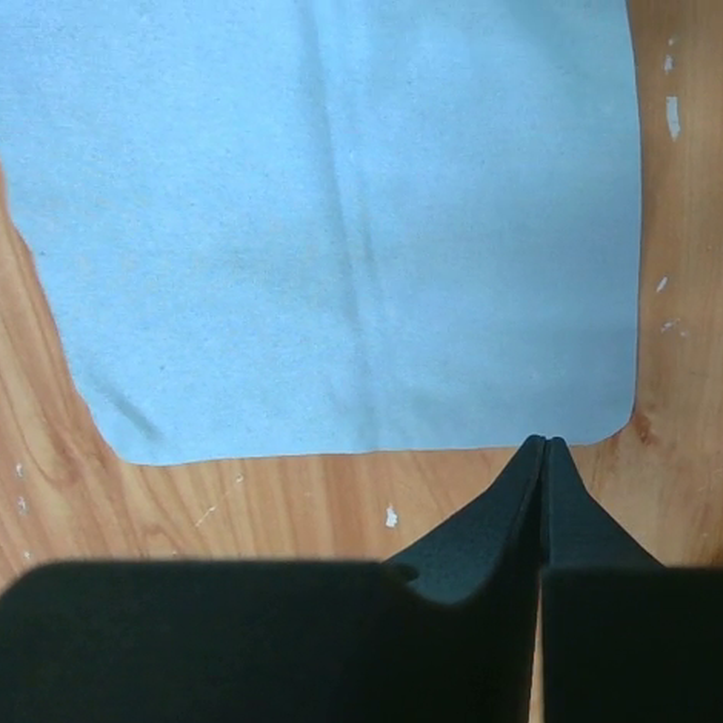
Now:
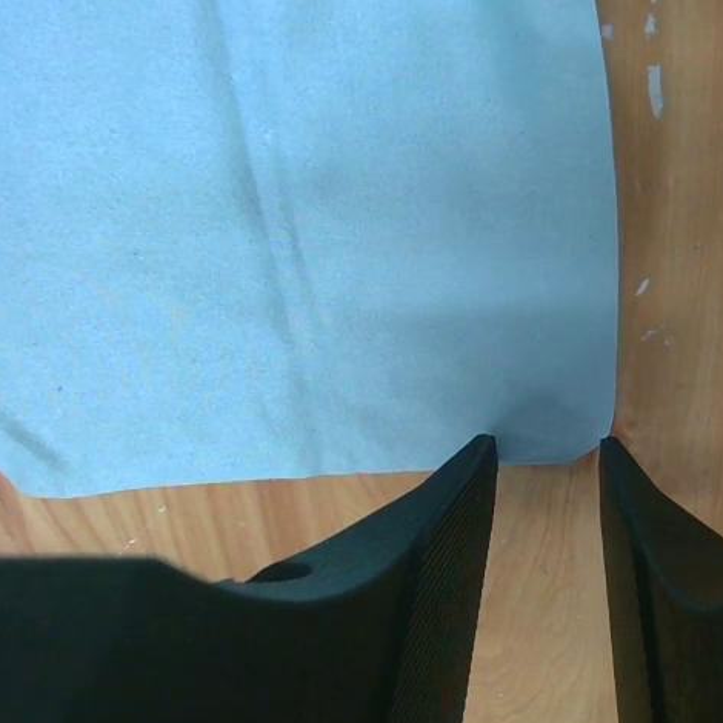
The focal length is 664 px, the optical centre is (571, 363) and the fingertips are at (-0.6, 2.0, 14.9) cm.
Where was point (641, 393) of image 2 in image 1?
[659, 379]
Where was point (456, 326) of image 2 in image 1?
[499, 320]
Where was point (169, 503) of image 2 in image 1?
[246, 474]
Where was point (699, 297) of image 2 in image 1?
[710, 294]
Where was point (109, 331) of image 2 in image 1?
[208, 318]
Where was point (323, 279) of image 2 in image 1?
[390, 276]
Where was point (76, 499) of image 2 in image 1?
[166, 467]
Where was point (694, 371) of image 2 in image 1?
[706, 360]
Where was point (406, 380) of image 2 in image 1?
[455, 367]
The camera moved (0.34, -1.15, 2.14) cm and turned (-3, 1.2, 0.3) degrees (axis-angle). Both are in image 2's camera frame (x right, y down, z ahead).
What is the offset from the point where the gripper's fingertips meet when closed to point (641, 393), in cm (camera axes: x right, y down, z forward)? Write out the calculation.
In image 1: (659, 379)
Lens distortion: small
Without the rotation = (659, 379) rotated by (3, -1.2, -0.3) degrees = (645, 344)
Shift in y = 344 - 393 = -49 px
Pixels from centre = 344 - 363 = -19 px
Depth = (focal length * move down - pixels from centre * move ahead) / shift = (664 * (-1.15) - (-19) * 2.14) / (-49) = (-763.6 - (-40.66)) / (-49) = -722.94 / (-49) = 14.8 cm
Right of the camera = (x - centre x) * depth / focal length = (641 - 571) * 14.8 / 664 = 1.6 cm
Down from the camera = (y - centre y) * depth / focal length = (393 - 363) * 14.8 / 664 = 0.7 cm
From the fingertips = (right, down, depth) - fingertips = (1.6, 0.7, 14.8) - (-0.6, 2.0, 14.9) = (2.2, -1.3, -0.1) cm
Between the fingers? maybe
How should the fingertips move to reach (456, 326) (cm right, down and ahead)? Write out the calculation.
In image 1: (499, 320)
Lens distortion: small
Without the rotation = (499, 320) rotated by (3, -1.2, -0.3) degrees = (484, 285)
Shift in y = 285 - 326 = -41 px
Pixels from centre = 285 - 363 = -78 px
Depth = (focal length * move down - pixels from centre * move ahead) / shift = (664 * (-1.15) - (-78) * 2.14) / (-41) = (-763.6 - (-166.92)) / (-41) = -596.68 / (-41) = 14.6 cm
Right of the camera = (x - centre x) * depth / focal length = (456 - 571) * 14.6 / 664 = -2.5 cm
Down from the camera = (y - centre y) * depth / focal length = (326 - 363) * 14.6 / 664 = -0.8 cm
From the fingertips = (right, down, depth) - fingertips = (-2.5, -0.8, 14.6) - (-0.6, 2.0, 14.9) = (-1.9, -2.8, -0.3) cm
Between the fingers? no
